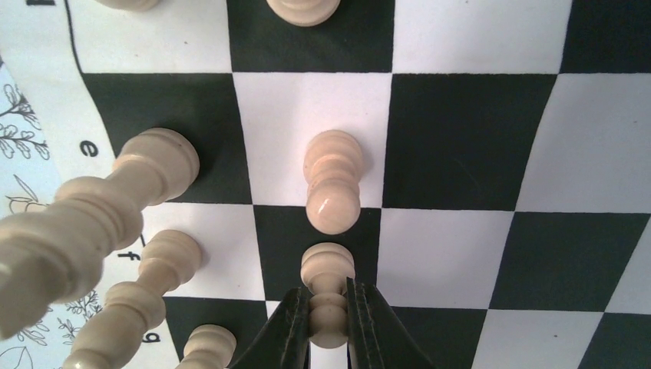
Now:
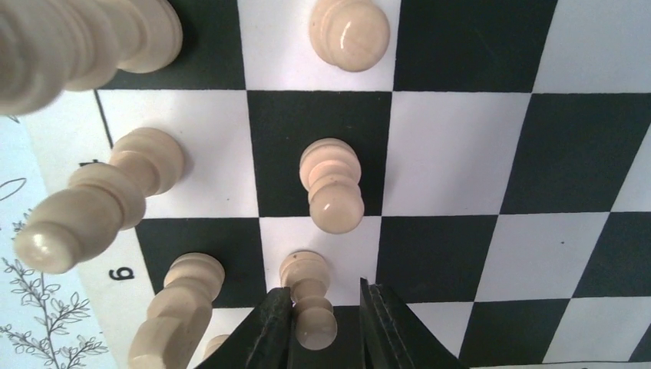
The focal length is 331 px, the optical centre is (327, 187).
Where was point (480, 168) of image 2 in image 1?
[468, 267]
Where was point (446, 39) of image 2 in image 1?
[429, 164]
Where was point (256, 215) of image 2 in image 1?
[263, 298]
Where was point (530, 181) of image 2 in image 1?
[519, 278]
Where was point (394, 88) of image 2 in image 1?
[383, 202]
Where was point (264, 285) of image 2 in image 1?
hidden
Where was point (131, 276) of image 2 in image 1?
[158, 340]
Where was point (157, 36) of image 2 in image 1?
[175, 177]
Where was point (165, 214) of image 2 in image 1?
[186, 294]
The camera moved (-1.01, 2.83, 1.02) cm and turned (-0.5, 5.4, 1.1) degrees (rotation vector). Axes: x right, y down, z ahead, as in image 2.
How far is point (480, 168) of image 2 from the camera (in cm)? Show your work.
Same point in image 1: (468, 267)
Lens distortion: small
Corrected for the turn = (468, 267) rotated by (0.5, -5.4, -1.1) degrees = (434, 259)
Parallax in y = 259 − 168 = 91 px
Pixels from centre = 259 − 187 = 72 px
Depth = (focal length × move down − pixels from centre × move ahead) / parallax = (331 × 2.83 − 72 × 1.02) / 91 = (936.73 − 73.44) / 91 = 863.29 / 91 = 9.5 cm
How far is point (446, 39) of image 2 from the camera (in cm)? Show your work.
Same point in image 1: (429, 164)
Lens distortion: small
Corrected for the turn = (429, 164) rotated by (0.5, -5.4, -1.1) degrees = (395, 160)
Parallax in y = 160 − 39 = 121 px
Pixels from centre = 160 − 187 = -27 px
Depth = (focal length × move down − pixels from centre × move ahead) / parallax = (331 × 2.83 − (-27) × 1.02) / 121 = (936.73 − (-27.54)) / 121 = 964.27 / 121 = 8.0 cm
